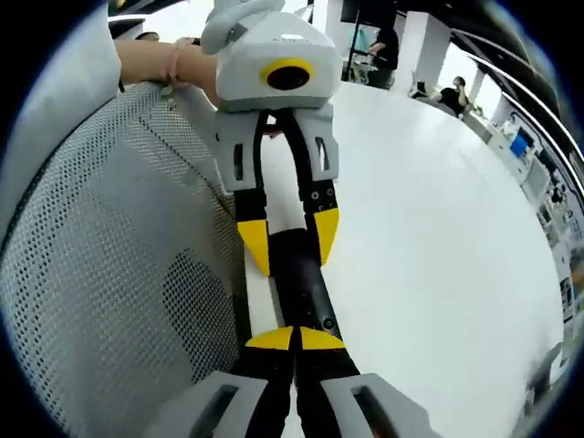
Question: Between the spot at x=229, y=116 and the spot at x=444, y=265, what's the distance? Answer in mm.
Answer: Approx. 260mm

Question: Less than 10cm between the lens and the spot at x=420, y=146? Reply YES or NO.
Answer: NO

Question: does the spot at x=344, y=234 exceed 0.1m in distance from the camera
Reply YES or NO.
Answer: YES

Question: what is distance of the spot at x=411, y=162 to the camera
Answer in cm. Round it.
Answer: Approx. 27cm

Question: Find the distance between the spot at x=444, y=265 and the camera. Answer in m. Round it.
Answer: Approx. 0.17m

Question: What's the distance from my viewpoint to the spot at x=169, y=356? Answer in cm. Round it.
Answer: Approx. 10cm

